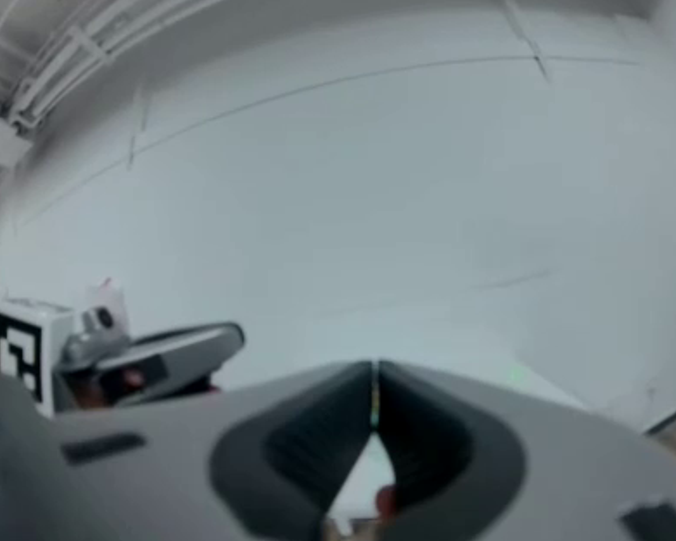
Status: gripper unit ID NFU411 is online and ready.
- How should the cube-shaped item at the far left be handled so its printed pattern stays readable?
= Hold it by its edges or plain sides so the printed pattern isn't covered or scratched.
- Quick check: how far is point (484, 130) from the white wall located at (472, 182), in millimeters? A rough figure will do. Digits only.
= 251
- How far is the white wall located at (472, 182) from where the picture was taken, in millimeters? A rough figure will do. Digits only.
= 917
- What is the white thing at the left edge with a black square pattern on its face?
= A box with a printed marker
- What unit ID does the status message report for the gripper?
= The status message reports unit ID NFU411.
- which of point (602, 168) and point (142, 184) does the camera see from farther away
= point (142, 184)
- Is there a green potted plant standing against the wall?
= No, there is no potted plant in view.
